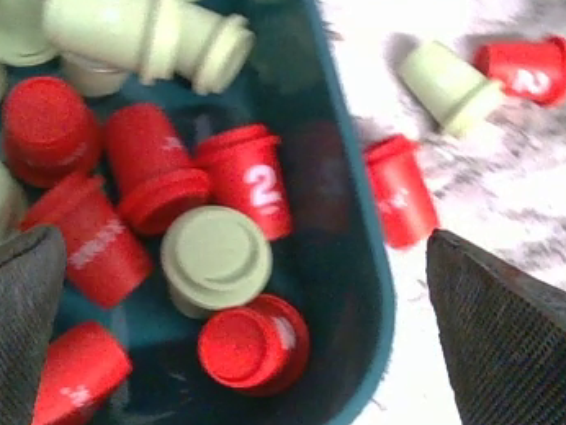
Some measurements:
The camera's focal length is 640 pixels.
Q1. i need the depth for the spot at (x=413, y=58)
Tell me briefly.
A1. Close to 11.9in.

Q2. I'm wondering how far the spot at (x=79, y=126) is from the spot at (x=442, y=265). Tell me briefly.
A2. About 5.3in.

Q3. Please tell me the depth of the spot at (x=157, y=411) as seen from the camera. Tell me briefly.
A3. Its depth is about 9.3in.

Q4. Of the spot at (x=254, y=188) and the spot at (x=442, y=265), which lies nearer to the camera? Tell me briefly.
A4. The spot at (x=442, y=265) is closer.

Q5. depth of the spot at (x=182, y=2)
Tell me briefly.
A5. That's 10.1in.

